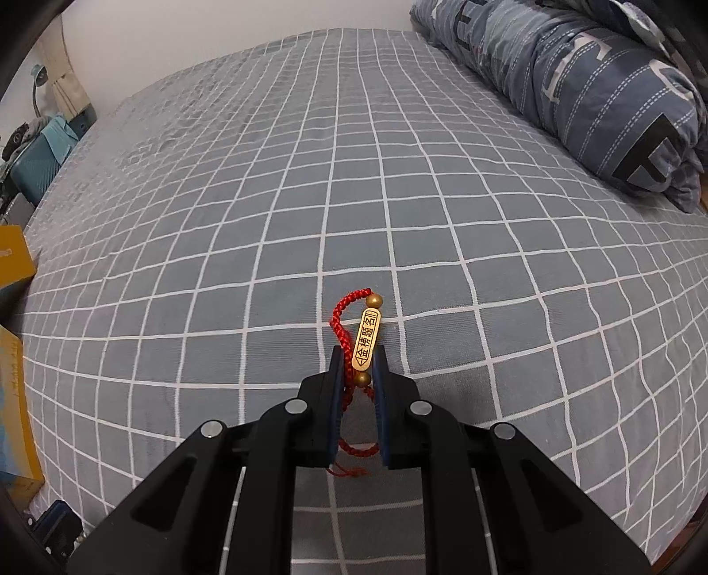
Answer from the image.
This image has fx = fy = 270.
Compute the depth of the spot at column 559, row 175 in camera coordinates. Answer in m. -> roughly 0.247 meters
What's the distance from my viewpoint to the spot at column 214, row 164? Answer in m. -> roughly 0.292 meters
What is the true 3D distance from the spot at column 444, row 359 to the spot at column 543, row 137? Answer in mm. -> roughly 415 millimeters
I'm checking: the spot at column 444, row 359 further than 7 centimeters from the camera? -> yes
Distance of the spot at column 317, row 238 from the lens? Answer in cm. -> roughly 20.2 centimeters
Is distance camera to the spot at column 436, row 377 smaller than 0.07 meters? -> no
